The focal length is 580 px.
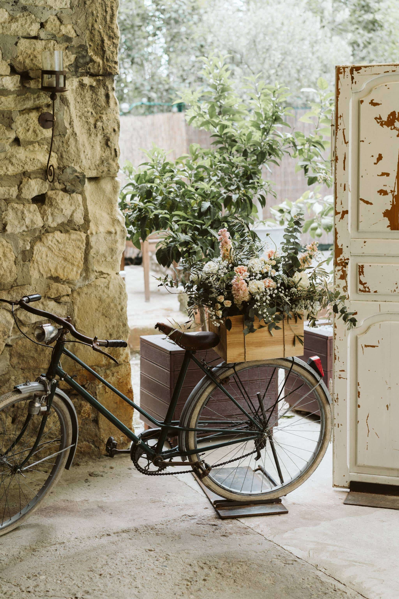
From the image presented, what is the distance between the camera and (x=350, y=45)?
1366cm

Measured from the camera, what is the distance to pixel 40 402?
7.48ft

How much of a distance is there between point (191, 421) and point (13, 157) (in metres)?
1.44

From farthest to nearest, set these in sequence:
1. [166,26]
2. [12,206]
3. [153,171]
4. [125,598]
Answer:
[166,26], [153,171], [12,206], [125,598]

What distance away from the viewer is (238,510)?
2.48 m

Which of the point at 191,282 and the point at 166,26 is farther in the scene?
the point at 166,26

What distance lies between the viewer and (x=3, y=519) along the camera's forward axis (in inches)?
94.4

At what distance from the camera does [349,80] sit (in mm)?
2465

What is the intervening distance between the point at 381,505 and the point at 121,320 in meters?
1.50

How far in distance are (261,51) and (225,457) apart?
35.4 ft

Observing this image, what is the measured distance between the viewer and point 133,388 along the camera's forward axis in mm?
4332

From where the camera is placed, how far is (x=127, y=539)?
2266 mm

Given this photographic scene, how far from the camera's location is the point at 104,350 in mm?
2945

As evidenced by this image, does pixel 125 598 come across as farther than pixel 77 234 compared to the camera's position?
No

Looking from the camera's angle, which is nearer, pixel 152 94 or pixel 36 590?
pixel 36 590

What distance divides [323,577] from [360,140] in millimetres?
1735

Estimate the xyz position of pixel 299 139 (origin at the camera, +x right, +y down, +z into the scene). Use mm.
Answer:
(638, -1022, 3703)

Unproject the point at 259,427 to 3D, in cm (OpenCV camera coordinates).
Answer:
(26, 55, 249)

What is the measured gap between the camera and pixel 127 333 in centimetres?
300

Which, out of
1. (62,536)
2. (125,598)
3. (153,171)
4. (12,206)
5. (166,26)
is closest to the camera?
(125,598)

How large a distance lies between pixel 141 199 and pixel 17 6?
114 centimetres

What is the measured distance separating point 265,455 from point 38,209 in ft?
5.23

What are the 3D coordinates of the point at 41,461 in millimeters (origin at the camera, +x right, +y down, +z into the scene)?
(-651, 665, 2379)
